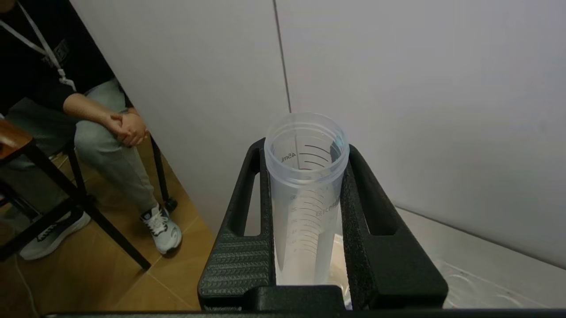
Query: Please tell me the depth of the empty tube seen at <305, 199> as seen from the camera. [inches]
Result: 4.4 inches
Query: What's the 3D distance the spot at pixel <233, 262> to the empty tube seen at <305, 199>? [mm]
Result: 46 millimeters
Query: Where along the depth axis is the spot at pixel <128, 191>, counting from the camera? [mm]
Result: 1239 millimeters
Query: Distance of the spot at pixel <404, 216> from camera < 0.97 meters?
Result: yes
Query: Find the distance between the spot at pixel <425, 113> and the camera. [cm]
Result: 29.9 centimeters
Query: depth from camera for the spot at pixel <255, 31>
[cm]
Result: 35.0 centimeters
